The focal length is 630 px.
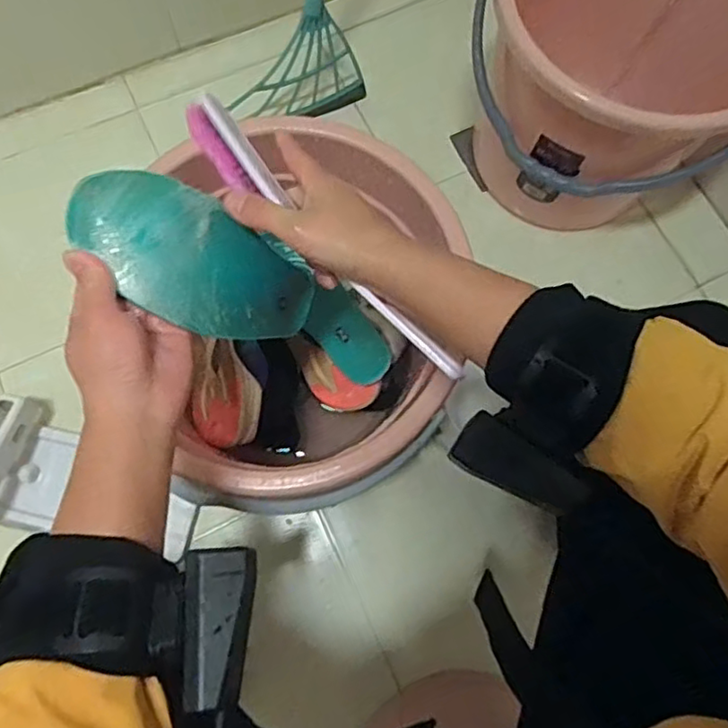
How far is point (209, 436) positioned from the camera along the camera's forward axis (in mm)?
624

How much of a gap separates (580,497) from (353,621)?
0.493 m

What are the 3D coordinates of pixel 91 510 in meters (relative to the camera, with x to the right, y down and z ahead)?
(-0.133, 0.070, 0.310)

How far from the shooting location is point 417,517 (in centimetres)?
76.9

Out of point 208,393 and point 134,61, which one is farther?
point 134,61

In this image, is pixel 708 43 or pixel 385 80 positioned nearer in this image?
pixel 708 43

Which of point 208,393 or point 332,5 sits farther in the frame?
point 332,5

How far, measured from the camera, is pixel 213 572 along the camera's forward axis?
31.0 centimetres

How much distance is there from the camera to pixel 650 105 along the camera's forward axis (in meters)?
0.737

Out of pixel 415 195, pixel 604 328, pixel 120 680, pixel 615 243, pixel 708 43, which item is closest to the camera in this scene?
pixel 120 680

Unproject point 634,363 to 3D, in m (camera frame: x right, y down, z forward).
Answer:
(0.130, -0.001, 0.308)

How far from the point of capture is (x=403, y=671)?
2.404 ft

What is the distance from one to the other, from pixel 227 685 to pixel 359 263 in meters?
0.222

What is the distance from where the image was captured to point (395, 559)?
76.5 centimetres

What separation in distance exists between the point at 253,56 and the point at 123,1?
184 millimetres

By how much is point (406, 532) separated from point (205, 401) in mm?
292

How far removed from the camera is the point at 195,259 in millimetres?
382

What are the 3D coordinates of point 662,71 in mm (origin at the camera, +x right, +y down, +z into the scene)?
(345, -340, 712)

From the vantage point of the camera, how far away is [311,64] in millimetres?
799

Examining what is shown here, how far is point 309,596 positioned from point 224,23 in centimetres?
78.3

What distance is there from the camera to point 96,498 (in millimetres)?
313

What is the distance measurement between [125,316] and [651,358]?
0.884 feet

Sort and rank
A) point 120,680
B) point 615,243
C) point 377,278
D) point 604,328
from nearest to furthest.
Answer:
point 120,680, point 604,328, point 377,278, point 615,243
